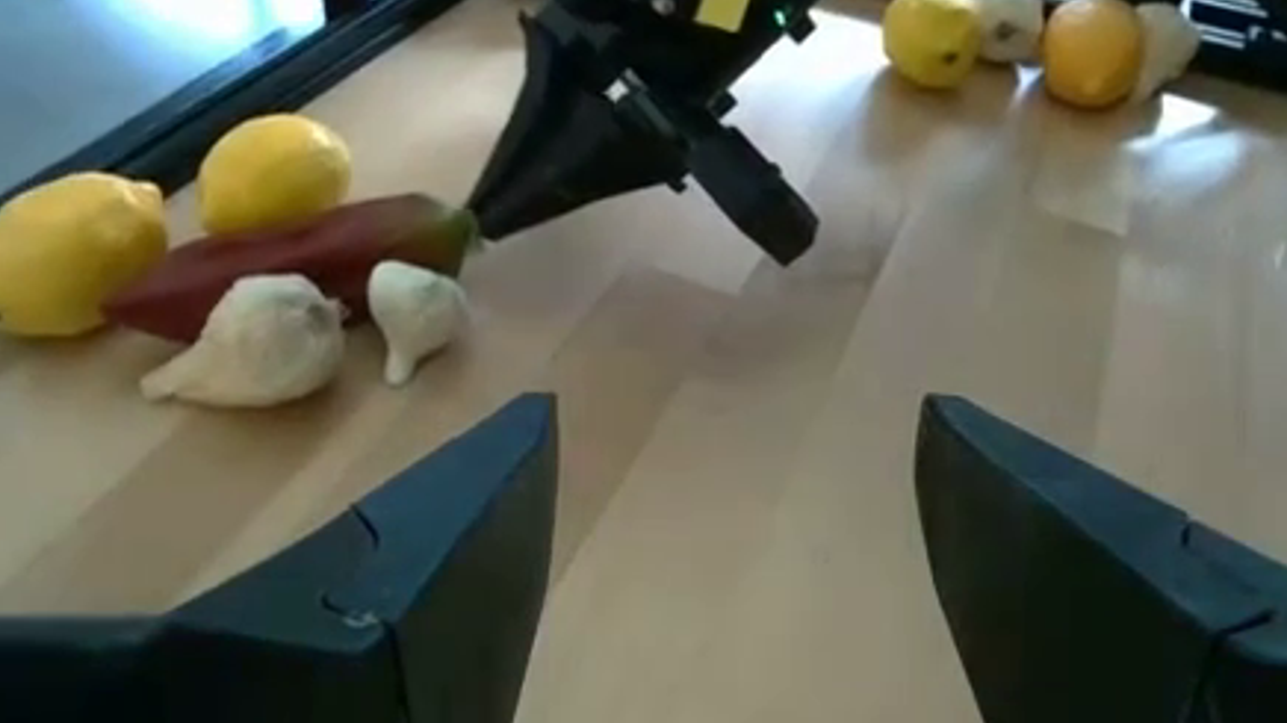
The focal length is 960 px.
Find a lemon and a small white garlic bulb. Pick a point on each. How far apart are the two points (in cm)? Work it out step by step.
Lemon: at (75, 234), depth ≈ 32.8 cm
Small white garlic bulb: at (417, 299), depth ≈ 33.2 cm
Offset across the image ≈ 12.0 cm
Depth offset = 33.2 - 32.8 = 0.4 cm
Distance = sqrt(offset across the image^2 + depth offset^2) = sqrt(12.0^2 + 0.4^2) = 12.0 cm
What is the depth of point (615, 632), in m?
0.27
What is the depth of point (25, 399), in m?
0.32
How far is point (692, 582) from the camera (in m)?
0.29
